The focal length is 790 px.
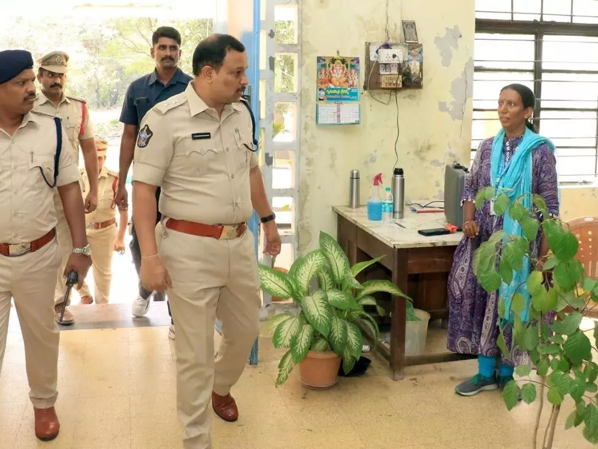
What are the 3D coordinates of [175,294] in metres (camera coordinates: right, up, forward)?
(-0.46, -0.26, 2.97)

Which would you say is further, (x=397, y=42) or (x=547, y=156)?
(x=397, y=42)

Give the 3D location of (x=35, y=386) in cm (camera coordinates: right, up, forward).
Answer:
(-110, -68, 333)

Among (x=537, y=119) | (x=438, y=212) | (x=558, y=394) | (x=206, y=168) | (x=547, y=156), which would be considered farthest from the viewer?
(x=537, y=119)

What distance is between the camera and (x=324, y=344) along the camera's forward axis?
3.87 meters

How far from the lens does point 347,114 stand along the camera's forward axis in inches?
194

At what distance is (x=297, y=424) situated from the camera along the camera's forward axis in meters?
3.51

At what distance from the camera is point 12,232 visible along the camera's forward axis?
301cm

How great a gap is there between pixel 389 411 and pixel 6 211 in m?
1.90

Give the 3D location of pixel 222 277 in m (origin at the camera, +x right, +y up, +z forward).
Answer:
(-0.29, -0.20, 3.01)

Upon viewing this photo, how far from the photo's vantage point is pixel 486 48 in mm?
5773

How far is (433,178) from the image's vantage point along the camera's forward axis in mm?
5158

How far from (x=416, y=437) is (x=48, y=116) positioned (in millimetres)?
2041

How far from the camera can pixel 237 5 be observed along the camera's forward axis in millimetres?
4468

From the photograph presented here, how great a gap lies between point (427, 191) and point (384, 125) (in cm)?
53

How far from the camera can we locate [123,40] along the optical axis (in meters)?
8.35

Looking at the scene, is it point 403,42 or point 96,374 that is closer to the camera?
point 96,374

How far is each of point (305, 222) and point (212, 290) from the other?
6.78ft

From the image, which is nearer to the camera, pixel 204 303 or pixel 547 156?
pixel 204 303

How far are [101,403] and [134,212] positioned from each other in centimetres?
128

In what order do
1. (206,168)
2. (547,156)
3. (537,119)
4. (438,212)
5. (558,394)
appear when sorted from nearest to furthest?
(558,394) → (206,168) → (547,156) → (438,212) → (537,119)

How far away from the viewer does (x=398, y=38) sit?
497 cm

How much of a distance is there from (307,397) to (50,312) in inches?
51.4
